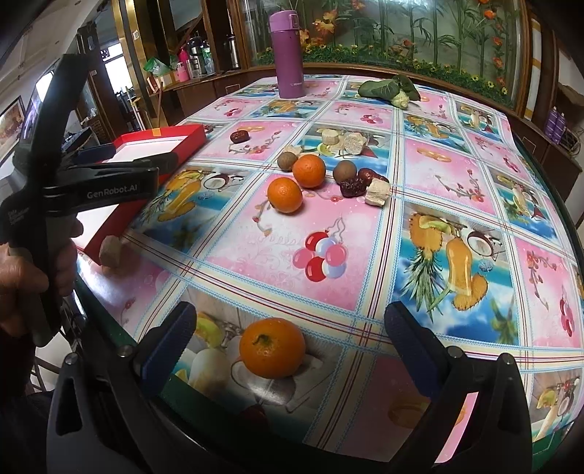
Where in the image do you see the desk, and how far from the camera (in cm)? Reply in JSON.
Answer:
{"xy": [365, 226], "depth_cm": 18.3}

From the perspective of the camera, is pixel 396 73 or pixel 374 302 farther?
pixel 396 73

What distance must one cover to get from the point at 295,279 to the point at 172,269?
106mm

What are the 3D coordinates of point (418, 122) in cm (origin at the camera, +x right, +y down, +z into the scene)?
(24.3, -22.2, 32.9)

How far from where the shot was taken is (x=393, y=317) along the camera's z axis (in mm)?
95

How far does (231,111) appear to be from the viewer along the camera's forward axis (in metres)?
0.433

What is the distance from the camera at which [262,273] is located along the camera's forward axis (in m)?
0.164

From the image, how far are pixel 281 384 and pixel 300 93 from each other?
1.787ft

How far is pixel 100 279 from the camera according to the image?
0.174m

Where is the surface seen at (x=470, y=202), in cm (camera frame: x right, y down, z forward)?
(20.3, -4.3, 18.9)

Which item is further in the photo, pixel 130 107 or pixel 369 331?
pixel 130 107

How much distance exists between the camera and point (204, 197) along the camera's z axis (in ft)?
0.764

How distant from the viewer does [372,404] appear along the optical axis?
9.6 cm

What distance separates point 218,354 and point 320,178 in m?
0.171

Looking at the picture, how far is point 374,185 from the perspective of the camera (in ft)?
0.597

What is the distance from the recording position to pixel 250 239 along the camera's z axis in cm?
18.6
